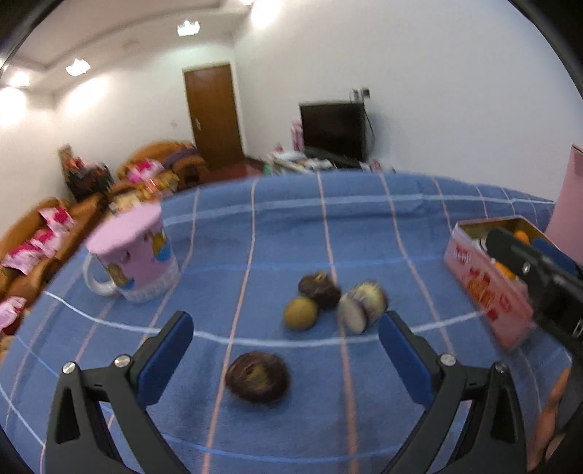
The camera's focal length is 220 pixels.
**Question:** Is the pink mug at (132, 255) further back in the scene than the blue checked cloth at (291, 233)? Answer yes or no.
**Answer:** No.

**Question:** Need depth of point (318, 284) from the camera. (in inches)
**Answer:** 6.9 inches.

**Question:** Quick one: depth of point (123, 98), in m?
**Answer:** 2.418 meters.

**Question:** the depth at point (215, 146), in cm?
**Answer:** 374.9 centimeters.

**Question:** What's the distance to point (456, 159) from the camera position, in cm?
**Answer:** 88.5 centimeters.

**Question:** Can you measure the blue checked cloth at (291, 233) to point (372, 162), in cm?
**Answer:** 139.6 centimeters.

